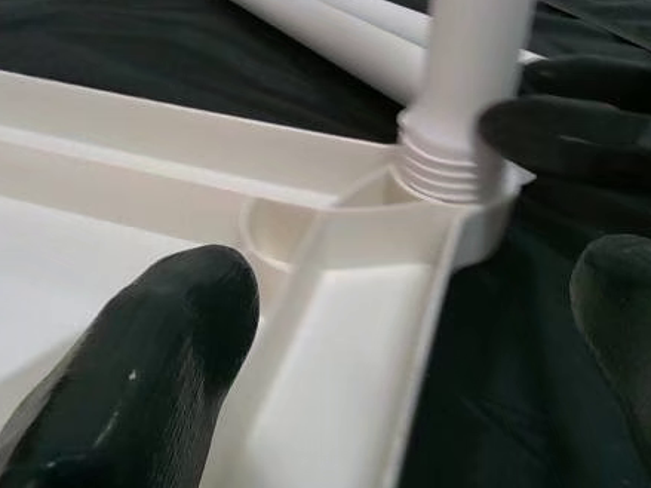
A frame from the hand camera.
<question>Is the spot at pixel (460,159) farther from the camera than the spot at pixel (192,80)? Write 1 for yes and 0 for no.</question>
<answer>0</answer>
<question>Is the spot at pixel (496,187) more distant from the camera than 10 cm? Write 1 for yes and 0 for no.</question>
<answer>1</answer>
<question>Distance, the spot at pixel (129,328) to the spot at pixel (37,227)? Roughly is fine.</question>
<answer>Somewhere around 21 cm.</answer>
<question>camera to the spot at pixel (37,227) distance pls
Roughly is fine.</question>
<answer>It's roughly 26 cm from the lens.</answer>
<question>between the spot at pixel (312,459) and the spot at pixel (129,328) which is further from camera</question>
<answer>The spot at pixel (312,459), I'd say.</answer>
<question>distance camera the spot at pixel (507,407)
Roughly is fine.</question>
<answer>21 cm, roughly.</answer>
<question>How distant is the spot at pixel (312,459) from the spot at pixel (496,187)? Roughly is fine.</question>
<answer>It's about 13 cm.</answer>
